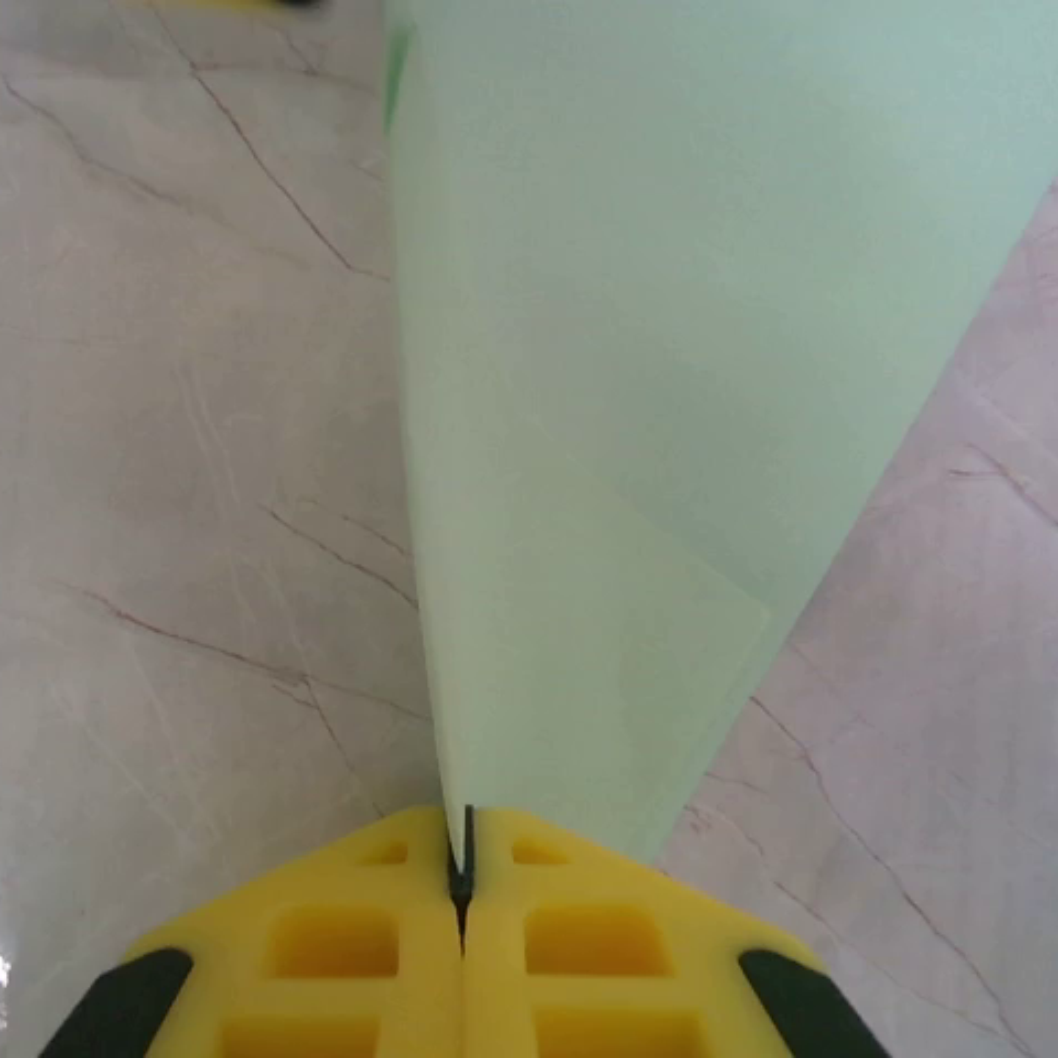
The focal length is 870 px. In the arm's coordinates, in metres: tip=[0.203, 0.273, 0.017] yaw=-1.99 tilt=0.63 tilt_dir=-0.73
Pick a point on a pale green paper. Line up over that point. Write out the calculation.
Pale green paper: pixel (708, 232)
Going straight down, the gripper lands at: (447, 841)
Offset right in the image ≈ 0.036 m
Offset up in the image ≈ 0.079 m
Image right, in the arm's axes = (cos(yaw), sin(yaw)) = (cos(-1.99), sin(-1.99)) = (-0.407, -0.913)
Image up, in the arm's axes = (-sin(yaw), cos(yaw)) = (0.913, -0.407)
Move = offset right × image right + offset up × image up = 0.036 × (-0.407, -0.913) + 0.079 × (0.913, -0.407) = (0.057, -0.065) m
New position = tip + move = (0.203, 0.273) + (0.057, -0.065) = (0.260, 0.208) m
Length of the move = √(0.057² + (-0.065)²) = 0.086 m
Lined up to begin with (within 0.02 m)? 0.086 ≥ 0.02, so no
